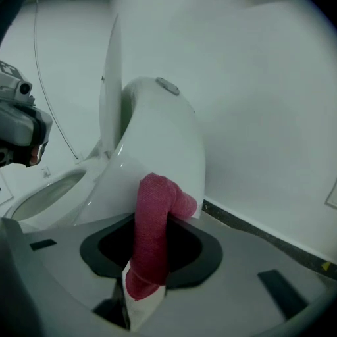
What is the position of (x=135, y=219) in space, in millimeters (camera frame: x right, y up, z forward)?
(-30, -49, 86)

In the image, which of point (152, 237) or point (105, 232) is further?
point (152, 237)

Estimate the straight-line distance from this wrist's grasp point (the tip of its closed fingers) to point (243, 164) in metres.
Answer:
0.377

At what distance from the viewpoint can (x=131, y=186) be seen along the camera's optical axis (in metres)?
0.108

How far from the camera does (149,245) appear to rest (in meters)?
0.078

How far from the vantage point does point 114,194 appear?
0.102 m

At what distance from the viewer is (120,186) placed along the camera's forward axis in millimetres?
104

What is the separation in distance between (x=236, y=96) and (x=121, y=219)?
1.354 feet

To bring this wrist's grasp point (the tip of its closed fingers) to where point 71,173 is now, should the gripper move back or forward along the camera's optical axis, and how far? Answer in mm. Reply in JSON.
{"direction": "forward", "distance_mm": 157}

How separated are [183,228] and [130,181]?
7.3 centimetres

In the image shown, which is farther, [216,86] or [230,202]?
[230,202]

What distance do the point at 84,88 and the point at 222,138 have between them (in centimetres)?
100.4

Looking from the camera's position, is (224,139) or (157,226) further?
(224,139)

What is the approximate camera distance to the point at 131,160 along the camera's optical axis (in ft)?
0.357

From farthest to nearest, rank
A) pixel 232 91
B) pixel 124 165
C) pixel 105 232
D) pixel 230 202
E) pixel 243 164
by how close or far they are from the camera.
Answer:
pixel 230 202 → pixel 243 164 → pixel 232 91 → pixel 124 165 → pixel 105 232

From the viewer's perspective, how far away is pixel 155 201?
3.48 inches

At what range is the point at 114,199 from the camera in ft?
0.332

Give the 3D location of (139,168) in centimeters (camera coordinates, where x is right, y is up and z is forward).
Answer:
(-3.4, 0.0, 11.2)

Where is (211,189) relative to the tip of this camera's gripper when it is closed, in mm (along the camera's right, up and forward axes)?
(243, -57, 388)

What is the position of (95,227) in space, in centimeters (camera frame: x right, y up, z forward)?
(-5.4, -4.6, 5.8)

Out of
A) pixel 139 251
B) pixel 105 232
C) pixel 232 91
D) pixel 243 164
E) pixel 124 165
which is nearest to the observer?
pixel 105 232

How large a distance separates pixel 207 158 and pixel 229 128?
0.164 m

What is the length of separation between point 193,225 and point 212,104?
401 millimetres

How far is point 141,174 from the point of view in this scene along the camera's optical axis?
0.114 metres

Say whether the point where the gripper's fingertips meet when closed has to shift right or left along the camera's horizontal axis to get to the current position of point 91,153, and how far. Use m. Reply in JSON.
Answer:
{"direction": "left", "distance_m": 0.302}

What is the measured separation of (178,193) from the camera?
10.6cm

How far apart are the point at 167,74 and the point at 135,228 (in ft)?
1.955
